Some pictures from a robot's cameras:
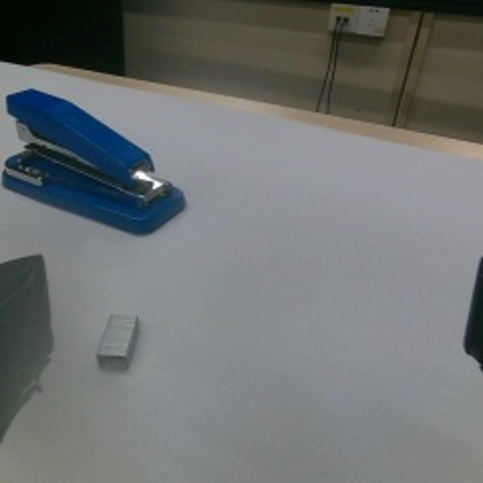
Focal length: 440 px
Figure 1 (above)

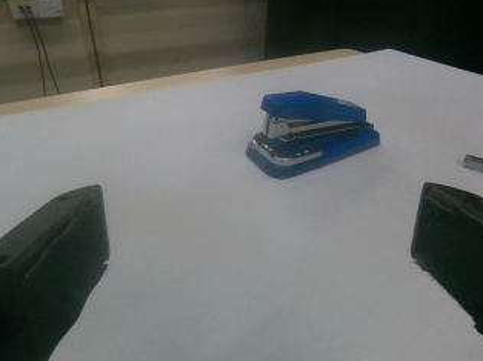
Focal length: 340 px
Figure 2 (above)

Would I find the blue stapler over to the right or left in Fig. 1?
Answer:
Left.
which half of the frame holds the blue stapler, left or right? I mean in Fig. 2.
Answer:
Right.
